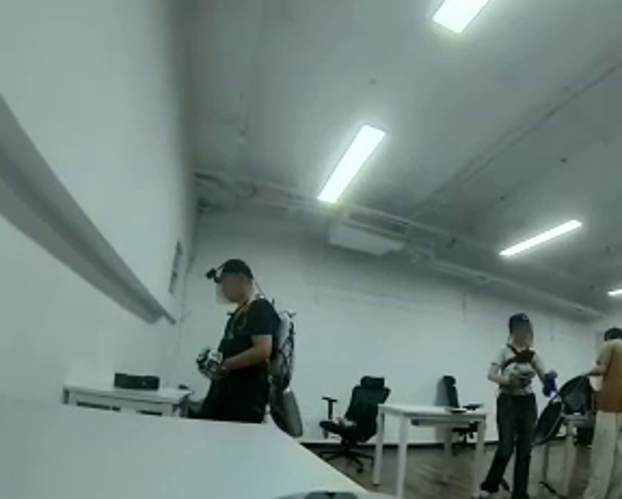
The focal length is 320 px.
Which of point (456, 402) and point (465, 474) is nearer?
point (465, 474)

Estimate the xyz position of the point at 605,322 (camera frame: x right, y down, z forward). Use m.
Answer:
(6.143, 1.196, 5.235)

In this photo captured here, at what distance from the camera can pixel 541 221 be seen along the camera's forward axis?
4.257 metres

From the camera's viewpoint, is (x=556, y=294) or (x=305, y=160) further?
(x=556, y=294)

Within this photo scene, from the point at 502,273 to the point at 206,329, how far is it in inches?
185.18

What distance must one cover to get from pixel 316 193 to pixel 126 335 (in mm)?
2907

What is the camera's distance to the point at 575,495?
5.650 ft

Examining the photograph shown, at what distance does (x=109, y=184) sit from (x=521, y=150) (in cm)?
362.3

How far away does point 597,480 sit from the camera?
5.299 feet

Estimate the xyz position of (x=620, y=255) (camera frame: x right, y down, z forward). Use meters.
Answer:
(5.467, -0.198, 4.518)

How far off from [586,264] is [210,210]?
653.4 centimetres

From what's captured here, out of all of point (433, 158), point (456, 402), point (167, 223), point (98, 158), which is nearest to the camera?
point (98, 158)

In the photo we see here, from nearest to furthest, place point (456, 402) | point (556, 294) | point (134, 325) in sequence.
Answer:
point (134, 325) < point (456, 402) < point (556, 294)

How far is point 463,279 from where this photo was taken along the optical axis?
16.251 feet

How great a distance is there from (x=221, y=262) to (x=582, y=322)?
7188 millimetres

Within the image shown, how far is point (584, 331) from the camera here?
5.556 m

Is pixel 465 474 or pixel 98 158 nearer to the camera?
pixel 98 158

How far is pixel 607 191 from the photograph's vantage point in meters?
3.349

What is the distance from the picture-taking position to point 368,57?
2.511 meters

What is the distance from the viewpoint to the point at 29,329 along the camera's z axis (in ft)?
3.177

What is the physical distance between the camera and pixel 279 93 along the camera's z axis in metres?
2.956

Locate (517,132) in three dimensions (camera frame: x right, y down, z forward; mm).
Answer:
(1950, -1212, 2869)

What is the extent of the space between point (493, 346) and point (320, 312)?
3.028 meters
